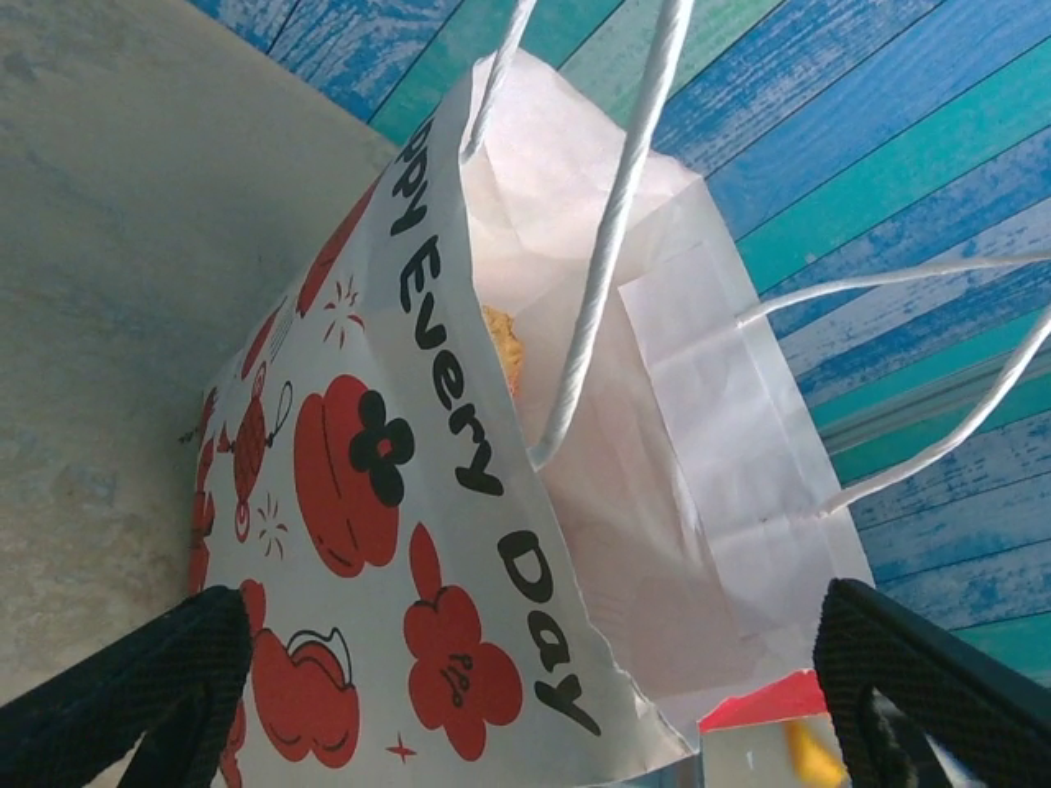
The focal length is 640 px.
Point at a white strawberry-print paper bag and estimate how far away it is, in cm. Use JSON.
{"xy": [472, 619], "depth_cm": 15.0}
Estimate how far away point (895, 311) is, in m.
0.81
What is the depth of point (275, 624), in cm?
20.7
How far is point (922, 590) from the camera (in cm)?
86.3
